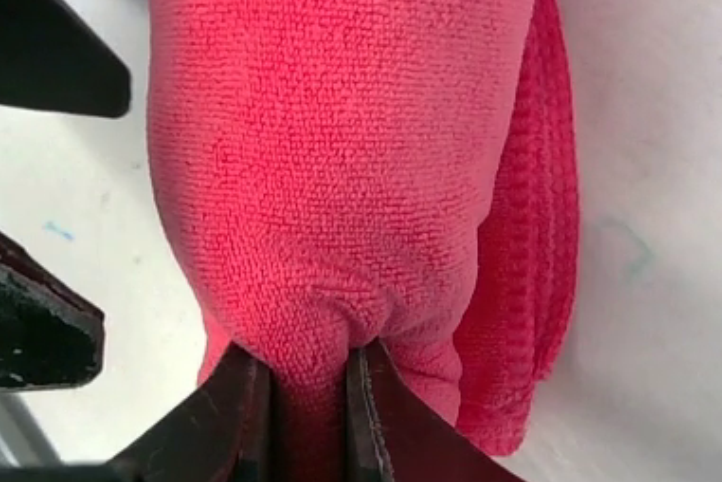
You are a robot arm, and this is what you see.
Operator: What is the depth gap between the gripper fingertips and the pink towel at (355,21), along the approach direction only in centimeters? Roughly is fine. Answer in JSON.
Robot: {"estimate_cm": 1}
